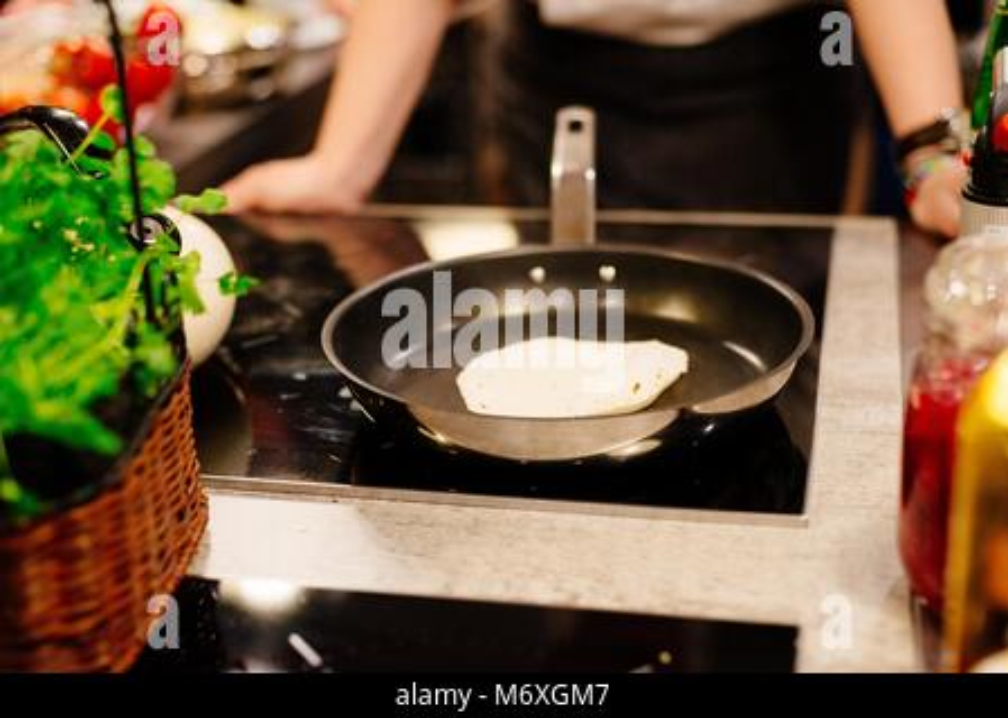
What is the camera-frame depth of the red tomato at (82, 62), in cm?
182.1
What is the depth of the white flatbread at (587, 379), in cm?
113.6
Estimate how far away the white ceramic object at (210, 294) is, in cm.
122.4
